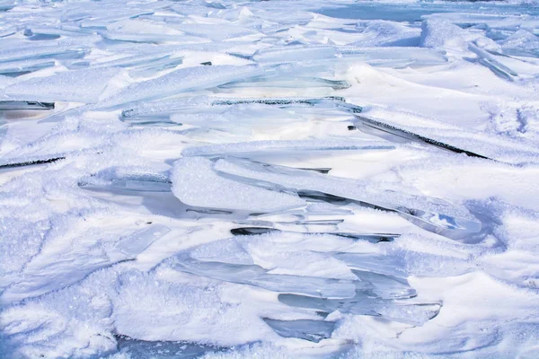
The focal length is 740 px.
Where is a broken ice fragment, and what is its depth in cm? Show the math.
Pixel: (352, 192)
Endpoints: (216, 161), (480, 224)
Apparent span = sqrt((480 - 216)^2 + (224 - 161)^2) = 271 px
Physical span: about 100.0 cm
Depth = focal length * physical span / apparent span = 740 * 100.0 / 271 = 273.1 cm
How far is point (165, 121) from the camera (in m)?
3.417
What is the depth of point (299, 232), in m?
2.562
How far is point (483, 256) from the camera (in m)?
2.470
